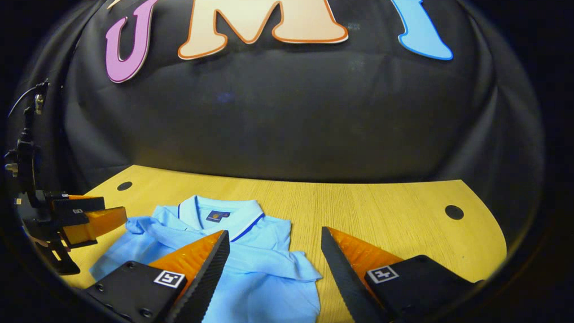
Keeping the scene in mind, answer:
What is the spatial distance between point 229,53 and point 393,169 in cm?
47.0

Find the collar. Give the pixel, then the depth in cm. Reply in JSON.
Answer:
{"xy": [222, 209], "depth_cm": 32.7}

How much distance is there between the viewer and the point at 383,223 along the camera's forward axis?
269mm

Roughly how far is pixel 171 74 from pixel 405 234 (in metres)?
0.596

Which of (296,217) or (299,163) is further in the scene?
(299,163)

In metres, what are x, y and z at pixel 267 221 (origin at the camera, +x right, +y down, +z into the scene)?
(-0.033, 0.121, 0.303)

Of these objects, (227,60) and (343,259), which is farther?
(227,60)

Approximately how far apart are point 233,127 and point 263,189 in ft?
0.557

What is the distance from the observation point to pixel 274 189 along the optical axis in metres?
0.399

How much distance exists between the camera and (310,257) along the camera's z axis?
0.729 ft

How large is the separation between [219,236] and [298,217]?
0.674 feet

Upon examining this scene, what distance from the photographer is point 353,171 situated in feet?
1.312

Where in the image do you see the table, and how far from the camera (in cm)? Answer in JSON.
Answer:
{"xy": [394, 212], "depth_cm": 29.2}

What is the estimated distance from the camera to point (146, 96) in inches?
12.49

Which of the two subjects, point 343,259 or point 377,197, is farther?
point 377,197

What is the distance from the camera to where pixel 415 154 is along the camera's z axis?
36.1 cm

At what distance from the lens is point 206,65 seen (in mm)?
298

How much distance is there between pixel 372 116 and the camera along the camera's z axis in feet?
1.079

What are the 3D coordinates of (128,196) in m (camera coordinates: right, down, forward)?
(-0.416, 0.112, 0.333)
